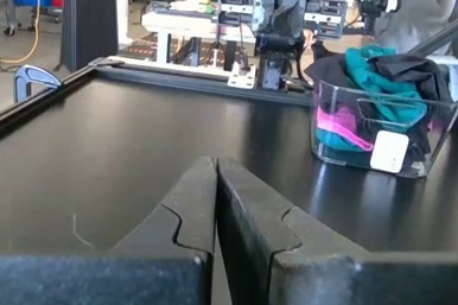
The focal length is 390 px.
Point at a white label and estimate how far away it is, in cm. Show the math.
Location: (389, 148)
Edges: (385, 170), (394, 133)
Apparent size = sqrt((394 - 385)^2 + (170 - 133)^2) = 38 px
True size ≈ 5.1 cm
Distance = focal length * true size / apparent size = 390 * 5.1 / 38 = 52.3 cm
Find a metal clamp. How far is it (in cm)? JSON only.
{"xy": [31, 75], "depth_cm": 69.5}
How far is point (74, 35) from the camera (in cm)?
373.1
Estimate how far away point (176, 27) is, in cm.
196.4
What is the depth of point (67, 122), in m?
0.588
